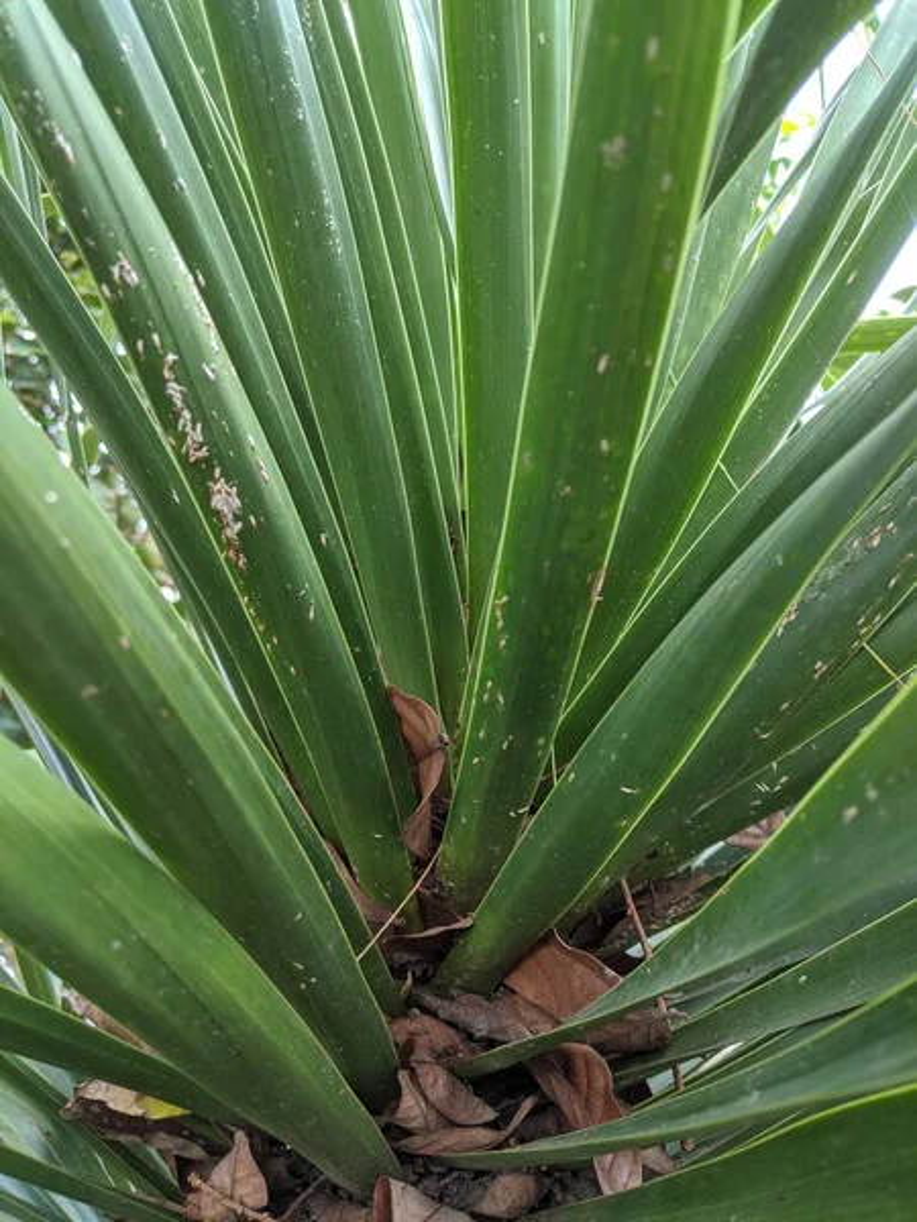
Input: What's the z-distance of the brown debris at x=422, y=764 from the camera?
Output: around 28.3 in
